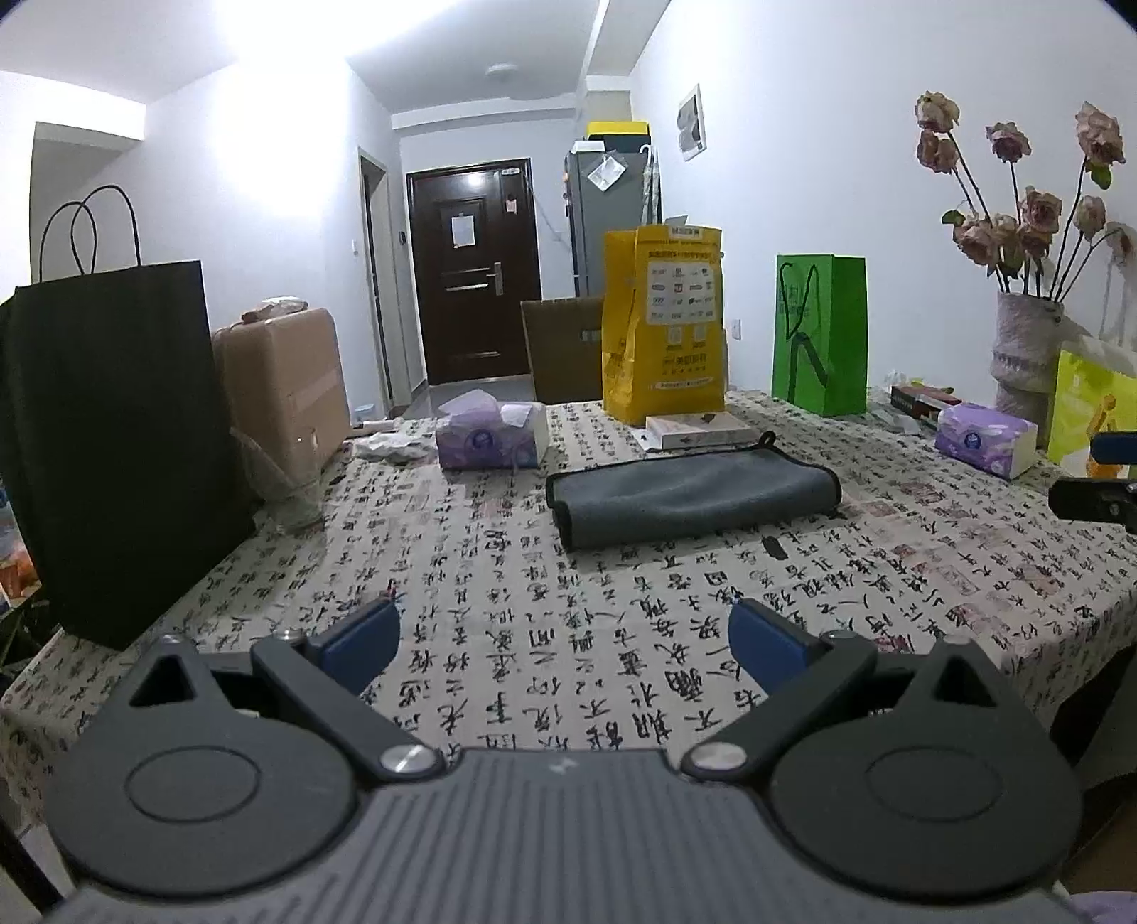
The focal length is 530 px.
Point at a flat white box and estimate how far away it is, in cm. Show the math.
Pixel: (701, 431)
Edges: (644, 435), (746, 427)
Size in the image = √((746 − 644)² + (435 − 427)²) = 102 px
Actual size ≈ 14.5 cm
Depth = focal length × actual size / size in the image = 530 × 14.5 / 102 = 75.3 cm
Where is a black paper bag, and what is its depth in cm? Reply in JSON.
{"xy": [121, 441], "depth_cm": 35.3}
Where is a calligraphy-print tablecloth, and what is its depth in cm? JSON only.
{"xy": [498, 640], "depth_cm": 36.7}
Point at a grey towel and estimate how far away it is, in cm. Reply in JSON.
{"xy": [693, 495], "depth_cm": 53.1}
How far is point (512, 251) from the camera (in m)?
4.577
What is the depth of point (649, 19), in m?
2.238
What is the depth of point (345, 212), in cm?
291.0
